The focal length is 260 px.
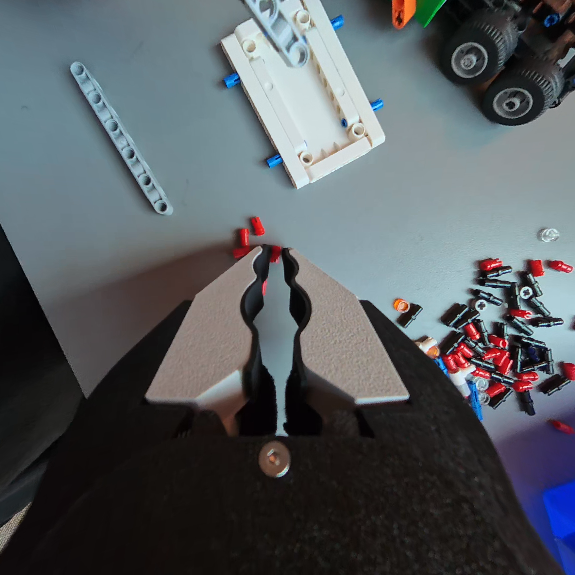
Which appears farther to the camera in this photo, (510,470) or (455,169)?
(510,470)

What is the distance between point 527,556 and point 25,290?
8.76 inches

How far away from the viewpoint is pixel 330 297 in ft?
0.320

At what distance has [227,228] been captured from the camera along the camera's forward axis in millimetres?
151

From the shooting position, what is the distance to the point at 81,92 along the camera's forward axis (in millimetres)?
136

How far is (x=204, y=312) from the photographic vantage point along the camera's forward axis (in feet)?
0.293

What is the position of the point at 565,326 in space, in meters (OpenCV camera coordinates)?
(0.174, 0.024, 0.172)

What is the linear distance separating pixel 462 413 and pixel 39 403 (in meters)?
0.221

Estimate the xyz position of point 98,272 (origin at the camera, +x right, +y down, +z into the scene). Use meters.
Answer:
(-0.109, -0.009, 0.148)

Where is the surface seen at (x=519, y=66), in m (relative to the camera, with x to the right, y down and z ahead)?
(0.112, -0.108, 0.127)

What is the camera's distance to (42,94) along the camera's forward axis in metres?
0.135

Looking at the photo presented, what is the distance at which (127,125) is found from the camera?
14.0 cm

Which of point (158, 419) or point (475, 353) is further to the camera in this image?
point (475, 353)

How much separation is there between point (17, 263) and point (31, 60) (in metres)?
0.111

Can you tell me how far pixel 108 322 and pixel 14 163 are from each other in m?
0.101

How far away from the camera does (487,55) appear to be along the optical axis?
5.04 inches

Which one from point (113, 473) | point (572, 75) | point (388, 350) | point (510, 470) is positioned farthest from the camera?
point (510, 470)

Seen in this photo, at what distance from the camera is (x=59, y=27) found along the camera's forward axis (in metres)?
0.132

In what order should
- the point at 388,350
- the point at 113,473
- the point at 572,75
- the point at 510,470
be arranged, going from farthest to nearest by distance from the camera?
1. the point at 510,470
2. the point at 572,75
3. the point at 388,350
4. the point at 113,473

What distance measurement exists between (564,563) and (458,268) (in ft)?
0.568

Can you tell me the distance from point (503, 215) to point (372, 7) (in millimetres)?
142

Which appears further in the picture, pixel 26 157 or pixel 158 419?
pixel 26 157

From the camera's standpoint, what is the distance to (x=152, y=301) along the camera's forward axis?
0.152 metres
